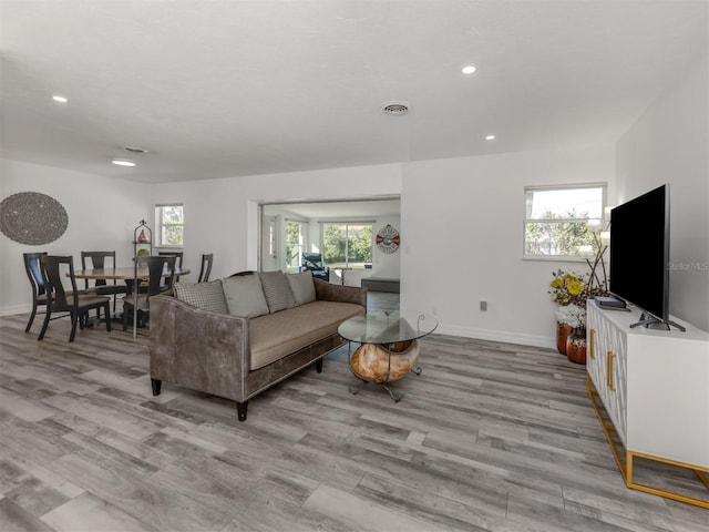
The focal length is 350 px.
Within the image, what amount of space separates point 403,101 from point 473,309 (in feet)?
9.43

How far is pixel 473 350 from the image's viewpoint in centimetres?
404

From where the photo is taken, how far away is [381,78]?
247cm

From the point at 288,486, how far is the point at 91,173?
22.3 feet

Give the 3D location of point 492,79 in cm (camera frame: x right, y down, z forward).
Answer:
(97, -131, 246)

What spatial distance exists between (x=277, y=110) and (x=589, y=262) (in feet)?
12.3

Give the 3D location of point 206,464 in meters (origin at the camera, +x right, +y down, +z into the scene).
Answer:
(-0.82, 1.10, 1.93)

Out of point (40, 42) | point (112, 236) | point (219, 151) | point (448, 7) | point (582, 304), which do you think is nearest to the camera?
point (448, 7)

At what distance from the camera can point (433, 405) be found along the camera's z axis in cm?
267

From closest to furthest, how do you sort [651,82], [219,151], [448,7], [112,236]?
[448,7] < [651,82] < [219,151] < [112,236]

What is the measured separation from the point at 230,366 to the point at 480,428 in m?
1.73

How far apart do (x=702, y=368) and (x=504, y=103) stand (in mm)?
2236

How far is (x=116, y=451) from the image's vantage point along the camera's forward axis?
2.04 metres

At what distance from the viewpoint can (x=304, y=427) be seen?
233cm

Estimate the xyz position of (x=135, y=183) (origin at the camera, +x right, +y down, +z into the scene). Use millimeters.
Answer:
(-4372, -1649, 6988)

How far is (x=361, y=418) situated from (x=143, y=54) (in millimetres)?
2795

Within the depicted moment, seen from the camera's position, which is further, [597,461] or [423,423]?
[423,423]

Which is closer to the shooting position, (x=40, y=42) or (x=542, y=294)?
(x=40, y=42)

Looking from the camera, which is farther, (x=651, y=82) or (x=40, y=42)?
(x=651, y=82)

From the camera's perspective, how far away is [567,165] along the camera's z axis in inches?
161

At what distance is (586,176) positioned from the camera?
4016 mm

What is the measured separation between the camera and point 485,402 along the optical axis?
8.89 feet

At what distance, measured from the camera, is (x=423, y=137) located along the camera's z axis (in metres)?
3.79
